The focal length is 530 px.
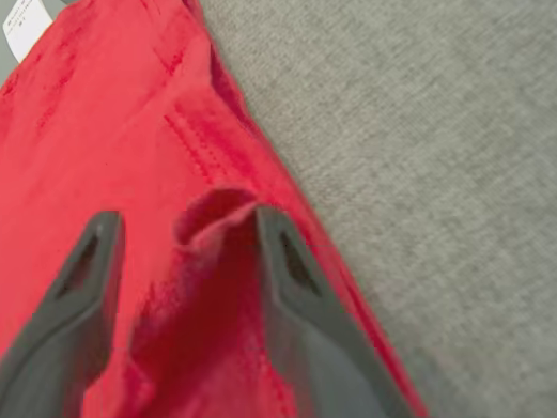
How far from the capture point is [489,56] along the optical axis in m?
0.107

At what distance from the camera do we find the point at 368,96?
0.388 feet

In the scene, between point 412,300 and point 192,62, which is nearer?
point 412,300

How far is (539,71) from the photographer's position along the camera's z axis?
0.331 ft

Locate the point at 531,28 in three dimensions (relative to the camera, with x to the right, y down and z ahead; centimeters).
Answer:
(4.6, -3.3, 10.5)

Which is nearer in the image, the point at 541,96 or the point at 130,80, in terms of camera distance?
the point at 541,96

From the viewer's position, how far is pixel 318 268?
90 millimetres

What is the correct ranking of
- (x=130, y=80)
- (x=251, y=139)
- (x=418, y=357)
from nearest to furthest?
(x=418, y=357)
(x=251, y=139)
(x=130, y=80)

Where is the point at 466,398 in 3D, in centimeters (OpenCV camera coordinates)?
(2.7, 2.8, 8.7)

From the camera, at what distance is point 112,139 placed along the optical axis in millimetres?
163

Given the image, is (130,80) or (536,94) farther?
(130,80)

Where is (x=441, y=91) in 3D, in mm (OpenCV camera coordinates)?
(31, -23, 109)

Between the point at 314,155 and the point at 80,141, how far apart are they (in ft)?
0.317

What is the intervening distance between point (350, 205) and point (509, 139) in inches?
1.16

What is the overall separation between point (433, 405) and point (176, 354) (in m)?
0.049

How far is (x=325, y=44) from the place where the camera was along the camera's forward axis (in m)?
0.132

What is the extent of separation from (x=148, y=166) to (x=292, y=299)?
0.244 ft

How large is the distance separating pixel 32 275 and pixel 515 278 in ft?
0.434

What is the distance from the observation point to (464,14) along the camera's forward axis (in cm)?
11.4

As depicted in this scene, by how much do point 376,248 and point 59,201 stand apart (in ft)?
0.367

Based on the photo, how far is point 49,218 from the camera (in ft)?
0.548

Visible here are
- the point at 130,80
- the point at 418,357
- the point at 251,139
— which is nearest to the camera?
the point at 418,357

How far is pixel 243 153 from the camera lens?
0.122m
